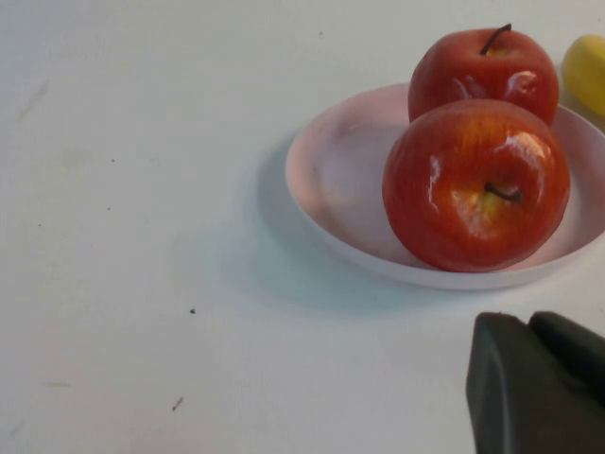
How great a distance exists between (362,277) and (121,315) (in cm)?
12.1

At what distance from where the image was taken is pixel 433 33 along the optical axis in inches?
19.92

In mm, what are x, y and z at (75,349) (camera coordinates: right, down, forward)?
(-104, 51, 268)

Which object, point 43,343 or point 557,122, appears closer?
point 43,343

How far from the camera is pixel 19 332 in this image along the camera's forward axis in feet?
0.909

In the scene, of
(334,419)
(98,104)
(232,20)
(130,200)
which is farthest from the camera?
(232,20)

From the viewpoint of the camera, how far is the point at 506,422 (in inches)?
3.00

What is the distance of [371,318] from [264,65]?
282 millimetres

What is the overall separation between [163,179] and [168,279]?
3.60 inches

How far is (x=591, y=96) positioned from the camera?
37.5cm

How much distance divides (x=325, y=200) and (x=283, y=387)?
0.126 metres

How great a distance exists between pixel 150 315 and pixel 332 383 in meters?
0.096

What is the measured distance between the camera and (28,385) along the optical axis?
254mm

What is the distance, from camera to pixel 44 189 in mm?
363

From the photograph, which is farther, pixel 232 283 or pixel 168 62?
pixel 168 62

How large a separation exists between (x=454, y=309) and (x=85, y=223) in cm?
21.2

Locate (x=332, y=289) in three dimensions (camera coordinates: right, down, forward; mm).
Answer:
(17, 25, 287)

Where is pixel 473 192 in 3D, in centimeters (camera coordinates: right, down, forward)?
(7.4, -2.0, 24.6)

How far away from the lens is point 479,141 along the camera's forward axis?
9.57 inches

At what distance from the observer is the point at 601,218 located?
12.16 inches

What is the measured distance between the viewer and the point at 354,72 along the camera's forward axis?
46.0 cm

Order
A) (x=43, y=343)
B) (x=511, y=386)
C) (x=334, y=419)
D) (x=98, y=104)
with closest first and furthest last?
(x=511, y=386) < (x=334, y=419) < (x=43, y=343) < (x=98, y=104)

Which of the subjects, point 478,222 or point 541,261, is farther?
point 541,261
